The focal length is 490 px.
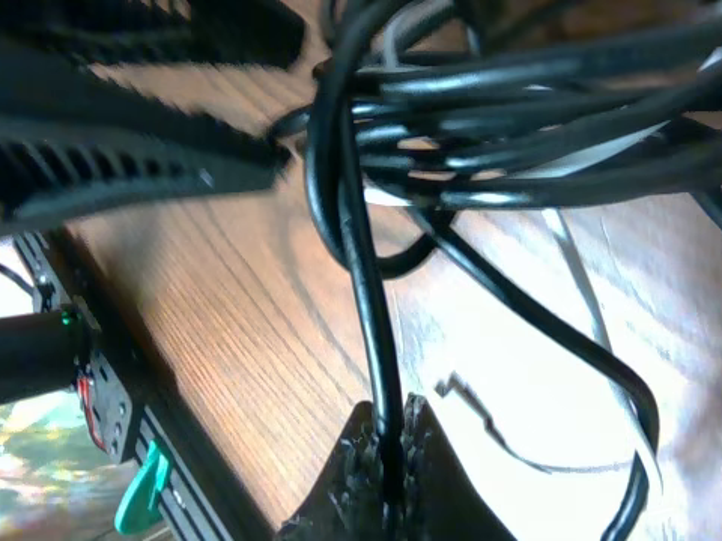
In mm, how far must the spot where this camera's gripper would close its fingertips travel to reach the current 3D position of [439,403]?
106

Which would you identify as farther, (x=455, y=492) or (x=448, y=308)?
(x=448, y=308)

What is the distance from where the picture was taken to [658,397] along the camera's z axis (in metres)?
0.141

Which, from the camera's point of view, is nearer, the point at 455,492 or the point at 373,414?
the point at 455,492

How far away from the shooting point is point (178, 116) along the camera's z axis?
94mm

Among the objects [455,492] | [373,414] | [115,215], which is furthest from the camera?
[115,215]

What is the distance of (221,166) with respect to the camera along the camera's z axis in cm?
10.3

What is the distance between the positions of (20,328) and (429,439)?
0.384 m

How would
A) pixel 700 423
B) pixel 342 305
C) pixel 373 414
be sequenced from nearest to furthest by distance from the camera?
pixel 373 414
pixel 700 423
pixel 342 305

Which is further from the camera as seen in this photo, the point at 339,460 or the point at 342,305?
the point at 342,305

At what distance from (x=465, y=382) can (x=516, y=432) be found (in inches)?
1.00

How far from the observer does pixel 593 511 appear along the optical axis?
157 millimetres

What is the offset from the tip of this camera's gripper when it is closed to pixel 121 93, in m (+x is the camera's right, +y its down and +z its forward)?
(-0.047, -0.066, -0.006)

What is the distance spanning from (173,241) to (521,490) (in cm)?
26.2

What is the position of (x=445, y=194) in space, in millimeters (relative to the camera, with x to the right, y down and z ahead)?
(19, -17, 106)

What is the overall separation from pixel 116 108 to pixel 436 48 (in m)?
0.128

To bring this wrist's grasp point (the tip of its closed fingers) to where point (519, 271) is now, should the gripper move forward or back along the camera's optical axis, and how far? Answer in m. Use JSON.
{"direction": "forward", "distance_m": 0.072}

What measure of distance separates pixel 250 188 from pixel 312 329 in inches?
5.51

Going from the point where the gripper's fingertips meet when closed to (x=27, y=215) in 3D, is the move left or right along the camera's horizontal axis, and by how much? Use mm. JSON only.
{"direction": "left", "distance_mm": 80}

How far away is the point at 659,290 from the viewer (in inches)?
5.43

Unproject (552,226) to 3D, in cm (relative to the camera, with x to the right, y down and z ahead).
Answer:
(6.3, -1.5, 15.8)

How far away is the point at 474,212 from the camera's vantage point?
0.580 feet

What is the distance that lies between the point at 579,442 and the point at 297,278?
0.485 feet

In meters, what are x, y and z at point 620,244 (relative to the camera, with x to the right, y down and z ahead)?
(0.078, -0.008, 0.144)

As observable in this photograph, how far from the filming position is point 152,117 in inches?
3.61

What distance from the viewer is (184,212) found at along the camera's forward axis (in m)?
0.320

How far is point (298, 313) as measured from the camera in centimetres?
25.1
